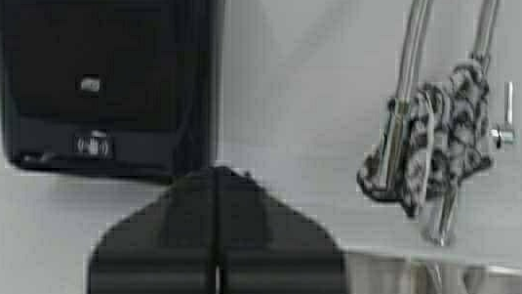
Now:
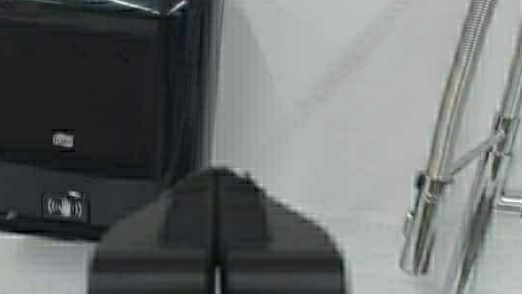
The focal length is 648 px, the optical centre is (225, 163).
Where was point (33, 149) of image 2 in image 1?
[64, 95]
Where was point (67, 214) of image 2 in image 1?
[95, 152]
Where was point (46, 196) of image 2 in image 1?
[76, 135]
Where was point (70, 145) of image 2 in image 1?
[97, 89]
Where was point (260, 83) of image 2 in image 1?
[262, 36]
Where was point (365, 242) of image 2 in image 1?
hidden
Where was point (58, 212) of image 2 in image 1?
[87, 150]
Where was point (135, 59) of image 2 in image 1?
[150, 11]
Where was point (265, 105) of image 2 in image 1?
[268, 56]
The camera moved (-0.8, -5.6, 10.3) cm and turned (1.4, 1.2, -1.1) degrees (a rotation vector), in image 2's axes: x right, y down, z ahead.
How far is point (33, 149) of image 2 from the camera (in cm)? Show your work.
In image 1: (64, 95)
Lens distortion: small
Corrected for the turn = (64, 95) rotated by (-1.4, -1.2, 1.1) degrees = (51, 107)
Parallax in y = 107 - 149 = -42 px
Pixels from centre = 107 - 163 = -56 px
Depth = (focal length · move down - pixels from centre · move ahead) / parallax = (648 · (-5.6) - (-56) · 10.3) / (-42) = (-3628.8 - (-576.8)) / (-42) = -3052 / (-42) = 72.7 cm
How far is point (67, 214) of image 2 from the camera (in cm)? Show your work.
In image 1: (95, 152)
Lens distortion: small
Corrected for the turn = (95, 152) rotated by (-1.4, -1.2, 1.1) degrees = (81, 165)
Parallax in y = 165 - 214 = -49 px
Pixels from centre = 165 - 163 = 2 px
Depth = (focal length · move down - pixels from centre · move ahead) / parallax = (648 · (-5.6) - 2 · 10.3) / (-49) = (-3628.8 - 20.6) / (-49) = -3649.4 / (-49) = 74.5 cm
